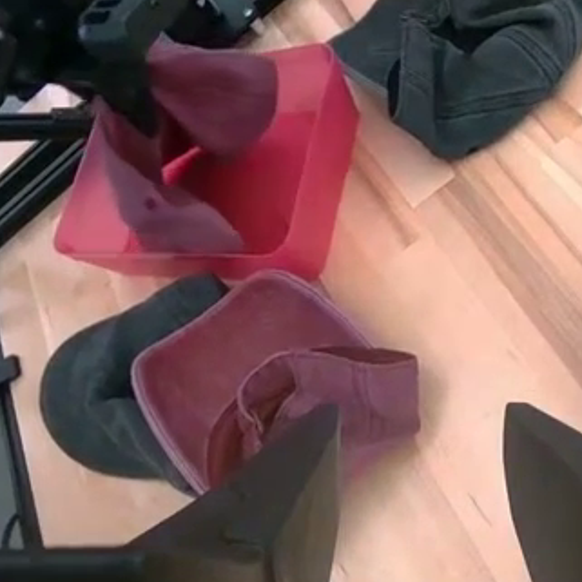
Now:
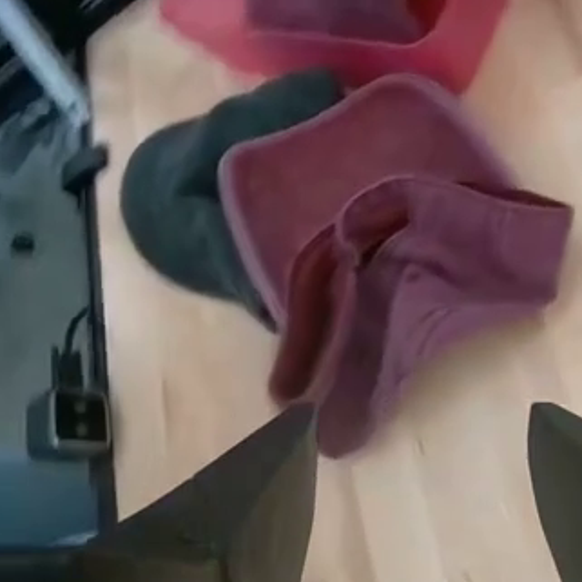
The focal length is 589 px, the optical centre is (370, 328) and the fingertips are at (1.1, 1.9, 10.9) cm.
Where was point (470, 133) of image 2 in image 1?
[330, 309]
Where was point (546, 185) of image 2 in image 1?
[395, 340]
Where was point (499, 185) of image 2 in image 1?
[361, 347]
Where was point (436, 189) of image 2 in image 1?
[311, 360]
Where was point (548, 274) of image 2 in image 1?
[410, 412]
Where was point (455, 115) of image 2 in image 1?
[316, 296]
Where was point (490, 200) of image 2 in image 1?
[353, 363]
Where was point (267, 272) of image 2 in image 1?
[185, 452]
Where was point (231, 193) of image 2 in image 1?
[144, 390]
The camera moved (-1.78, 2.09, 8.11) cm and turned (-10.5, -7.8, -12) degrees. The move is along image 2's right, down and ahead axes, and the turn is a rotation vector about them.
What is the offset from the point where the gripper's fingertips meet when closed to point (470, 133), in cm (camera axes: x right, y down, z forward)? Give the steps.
In image 1: (330, 309)
Lens distortion: small
With the camera's turn undone = (330, 309) rotated by (10.5, 7.8, 12) degrees = (426, 200)
Disparity in y = 200 − 133 = 67 px
Pixels from centre = 200 − 328 = -128 px
Depth = (focal length × move down − pixels from centre × move ahead) ÷ disparity = (589 × 2.09 − (-128) × 8.11) ÷ 67 = (1231.01 − (-1038.08)) ÷ 67 = 2269.09 ÷ 67 = 33.9 cm
Right of the camera = (x − centre x) × depth ÷ focal length = (470 − 370) × 33.9 ÷ 589 = 5.8 cm
Down from the camera = (y − centre y) × depth ÷ focal length = (133 − 328) × 33.9 ÷ 589 = -11.2 cm
From the fingertips = (right, down, depth) − fingertips = (5.8, -11.2, 33.9) − (1.1, 1.9, 10.9) = (4.7, -13.1, 23.0) cm
Between the fingers? no
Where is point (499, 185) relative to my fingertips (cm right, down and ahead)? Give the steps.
In image 1: (361, 347)
Lens distortion: small
With the camera's turn undone = (361, 347) rotated by (10.5, 7.8, 12) degrees = (449, 245)
Disparity in y = 245 − 185 = 60 px
Pixels from centre = 245 − 328 = -83 px
Depth = (focal length × move down − pixels from centre × move ahead) ÷ disparity = (589 × 2.09 − (-83) × 8.11) ÷ 60 = (1231.01 − (-673.13)) ÷ 60 = 1904.14 ÷ 60 = 31.7 cm
Right of the camera = (x − centre x) × depth ÷ focal length = (499 − 370) × 31.7 ÷ 589 = 6.9 cm
Down from the camera = (y − centre y) × depth ÷ focal length = (185 − 328) × 31.7 ÷ 589 = -7.7 cm
From the fingertips = (right, down, depth) − fingertips = (6.9, -7.7, 31.7) − (1.1, 1.9, 10.9) = (5.8, -9.6, 20.8) cm
Between the fingers? no
